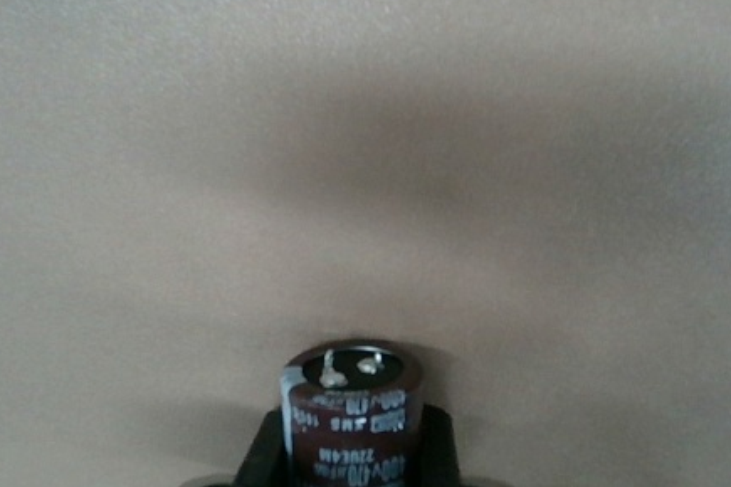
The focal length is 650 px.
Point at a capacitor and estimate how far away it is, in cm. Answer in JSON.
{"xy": [348, 464], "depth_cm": 13.1}
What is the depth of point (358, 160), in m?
0.14
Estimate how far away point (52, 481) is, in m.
0.17
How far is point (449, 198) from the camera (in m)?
0.14
